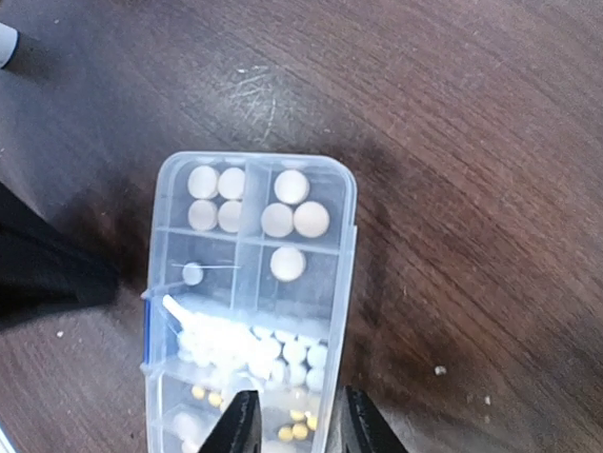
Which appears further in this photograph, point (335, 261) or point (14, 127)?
point (14, 127)

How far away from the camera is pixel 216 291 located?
0.123m

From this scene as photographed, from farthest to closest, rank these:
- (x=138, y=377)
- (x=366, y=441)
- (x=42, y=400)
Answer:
(x=42, y=400)
(x=138, y=377)
(x=366, y=441)

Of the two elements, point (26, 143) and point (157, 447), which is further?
point (26, 143)

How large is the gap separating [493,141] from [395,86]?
0.125 ft

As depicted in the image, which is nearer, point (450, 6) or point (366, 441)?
point (366, 441)

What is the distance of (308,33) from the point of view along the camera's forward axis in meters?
0.122

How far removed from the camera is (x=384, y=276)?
0.371 feet

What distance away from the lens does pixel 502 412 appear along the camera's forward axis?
0.327 ft

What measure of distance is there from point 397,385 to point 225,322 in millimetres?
62

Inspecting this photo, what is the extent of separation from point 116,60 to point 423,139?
0.149m

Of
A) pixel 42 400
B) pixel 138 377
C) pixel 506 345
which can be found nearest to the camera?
pixel 506 345

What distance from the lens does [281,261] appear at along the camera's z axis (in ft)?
0.383

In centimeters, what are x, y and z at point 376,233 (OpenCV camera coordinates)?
(2.4, 0.2, 11.4)

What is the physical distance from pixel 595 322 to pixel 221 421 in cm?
12.2

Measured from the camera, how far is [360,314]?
0.377 ft

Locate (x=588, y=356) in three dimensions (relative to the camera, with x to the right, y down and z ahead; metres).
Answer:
(0.101, 0.046, 0.092)

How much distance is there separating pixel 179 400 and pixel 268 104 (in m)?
0.117

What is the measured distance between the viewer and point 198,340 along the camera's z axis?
0.118m

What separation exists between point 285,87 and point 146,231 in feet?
0.263

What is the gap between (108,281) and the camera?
0.397 feet

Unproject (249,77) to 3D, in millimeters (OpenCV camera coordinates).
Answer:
(-20, -57, 128)

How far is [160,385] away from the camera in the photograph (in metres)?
0.116
